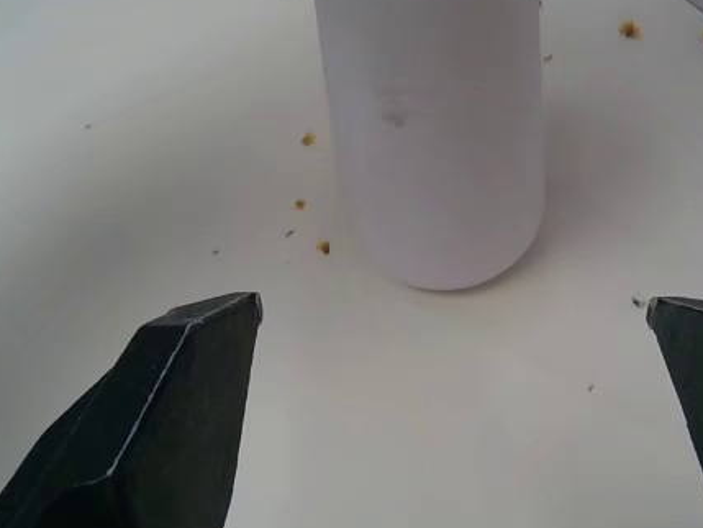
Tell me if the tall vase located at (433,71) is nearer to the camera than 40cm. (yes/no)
yes

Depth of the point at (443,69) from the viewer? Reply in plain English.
The estimated depth of the point at (443,69) from the camera is 17.8cm.

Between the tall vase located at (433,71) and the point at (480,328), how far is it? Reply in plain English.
Measured point to point, the point at (480,328) and the tall vase located at (433,71) are 11.9cm apart.

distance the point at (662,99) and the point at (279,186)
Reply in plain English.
The real-world distance between the point at (662,99) and the point at (279,186) is approximately 19.5cm.

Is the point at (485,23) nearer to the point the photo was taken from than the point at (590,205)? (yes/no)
yes

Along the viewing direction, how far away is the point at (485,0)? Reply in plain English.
The point at (485,0) lies at roughly 16.6cm from the camera.

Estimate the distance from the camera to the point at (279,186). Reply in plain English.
Looking through the camera, the point at (279,186) is about 30.9cm away.

